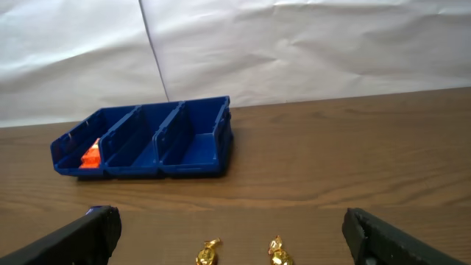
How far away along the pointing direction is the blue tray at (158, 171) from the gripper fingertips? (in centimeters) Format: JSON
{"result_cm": 23.9}

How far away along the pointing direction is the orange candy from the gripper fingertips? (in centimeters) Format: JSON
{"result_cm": 27.6}

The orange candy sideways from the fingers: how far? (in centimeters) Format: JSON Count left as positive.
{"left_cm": 25.9}

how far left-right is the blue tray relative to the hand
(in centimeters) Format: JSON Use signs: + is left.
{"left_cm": 12.7}

